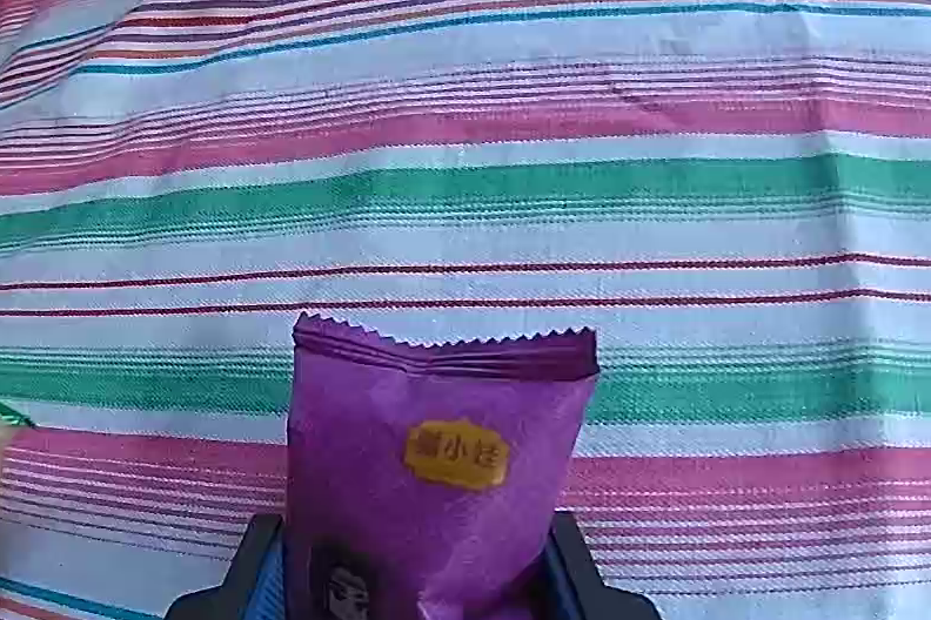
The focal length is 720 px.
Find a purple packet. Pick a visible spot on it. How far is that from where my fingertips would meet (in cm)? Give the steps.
Where the fingertips would meet: at (416, 537), depth ≈ 12.9 cm
Purple packet: at (428, 459), depth ≈ 9.8 cm
Forward = object depth − fingertip depth = 9.8 − 12.9 = -3.1 cm
Right of the fingertips ≈ 0.1 cm
Down from the fingertips ≈ -2.0 cm
Total distance = √(forward² + right² + down²) = √((-3.1)² + 0.1² + (-2.0)²) = 3.7 cm
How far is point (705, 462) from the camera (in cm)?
12.1
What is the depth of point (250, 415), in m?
0.149
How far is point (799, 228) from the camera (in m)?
0.131
